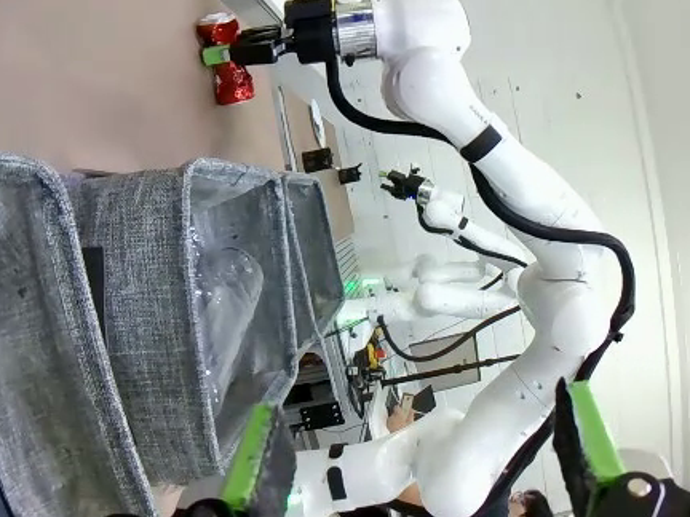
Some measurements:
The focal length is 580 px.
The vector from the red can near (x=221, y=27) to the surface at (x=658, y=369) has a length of three hundred fifty-nine centimetres.
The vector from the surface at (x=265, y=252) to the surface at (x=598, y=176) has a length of three hundred thirteen centimetres.
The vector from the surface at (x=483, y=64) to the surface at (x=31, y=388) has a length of three hundred thirty-one centimetres.
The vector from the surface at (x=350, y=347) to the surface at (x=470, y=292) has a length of forty-six centimetres.
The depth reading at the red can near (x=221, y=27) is seventy-one centimetres.
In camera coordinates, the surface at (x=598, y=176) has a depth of three hundred twenty-five centimetres.
